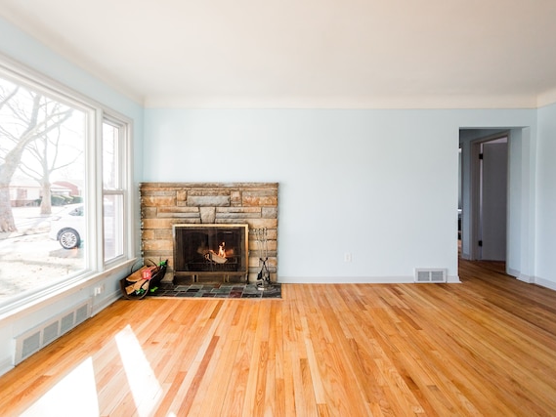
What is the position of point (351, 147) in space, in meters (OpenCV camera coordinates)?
(1.04, -0.86, 3.83)

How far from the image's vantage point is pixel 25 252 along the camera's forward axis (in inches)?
87.4

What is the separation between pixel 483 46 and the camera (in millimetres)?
2444

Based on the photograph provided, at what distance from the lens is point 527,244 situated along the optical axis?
3858 mm

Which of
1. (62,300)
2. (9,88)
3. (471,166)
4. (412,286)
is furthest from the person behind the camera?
(471,166)

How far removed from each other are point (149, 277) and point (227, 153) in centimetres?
190

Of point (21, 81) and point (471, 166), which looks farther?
point (471, 166)

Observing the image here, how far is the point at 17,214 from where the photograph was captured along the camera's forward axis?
6.99ft

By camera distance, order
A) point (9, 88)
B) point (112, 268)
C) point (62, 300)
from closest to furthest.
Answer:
point (9, 88) → point (62, 300) → point (112, 268)

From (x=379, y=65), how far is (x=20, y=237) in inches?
142

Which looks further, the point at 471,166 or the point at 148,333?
the point at 471,166

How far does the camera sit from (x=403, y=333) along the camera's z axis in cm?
242

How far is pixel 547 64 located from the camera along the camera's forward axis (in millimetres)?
2803

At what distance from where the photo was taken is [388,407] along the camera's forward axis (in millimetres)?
1573

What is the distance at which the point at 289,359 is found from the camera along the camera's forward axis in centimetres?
204

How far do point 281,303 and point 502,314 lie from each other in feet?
7.58

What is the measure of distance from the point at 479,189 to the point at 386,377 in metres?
4.66

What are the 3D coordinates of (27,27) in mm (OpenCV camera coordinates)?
(-1939, -1403, 2116)

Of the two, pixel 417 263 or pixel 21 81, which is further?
pixel 417 263

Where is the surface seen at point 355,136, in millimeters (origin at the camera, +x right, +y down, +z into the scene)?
(1089, -1020, 3817)

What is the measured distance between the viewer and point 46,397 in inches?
65.2

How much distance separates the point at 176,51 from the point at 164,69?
0.48 meters

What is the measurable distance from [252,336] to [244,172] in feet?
7.19
